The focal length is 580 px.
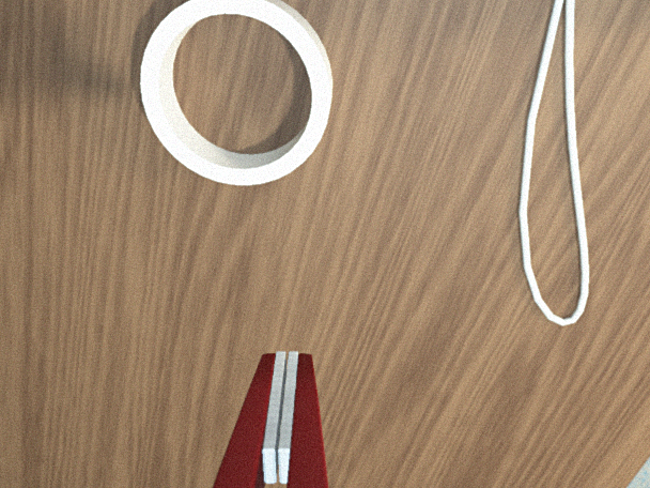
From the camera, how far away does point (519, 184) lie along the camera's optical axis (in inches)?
12.78

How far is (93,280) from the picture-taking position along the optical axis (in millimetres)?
371

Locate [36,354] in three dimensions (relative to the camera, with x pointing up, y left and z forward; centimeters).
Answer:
(-7.6, 19.7, 40.2)

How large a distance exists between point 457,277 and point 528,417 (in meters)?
0.126

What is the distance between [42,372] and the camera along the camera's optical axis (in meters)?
0.409

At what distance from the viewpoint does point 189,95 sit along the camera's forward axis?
313 millimetres

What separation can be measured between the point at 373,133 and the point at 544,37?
97 mm

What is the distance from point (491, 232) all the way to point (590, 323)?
0.093m

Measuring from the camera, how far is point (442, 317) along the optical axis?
1.208 feet

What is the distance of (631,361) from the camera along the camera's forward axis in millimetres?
375

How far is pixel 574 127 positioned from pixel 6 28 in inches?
11.73

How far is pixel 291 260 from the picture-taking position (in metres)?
0.356

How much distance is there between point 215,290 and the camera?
36.9cm

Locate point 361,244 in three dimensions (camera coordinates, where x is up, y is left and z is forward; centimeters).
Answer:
(0.0, -2.2, 34.8)

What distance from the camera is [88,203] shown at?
13.65 inches

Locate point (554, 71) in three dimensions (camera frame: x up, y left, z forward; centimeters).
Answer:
(8.8, -11.7, 29.6)
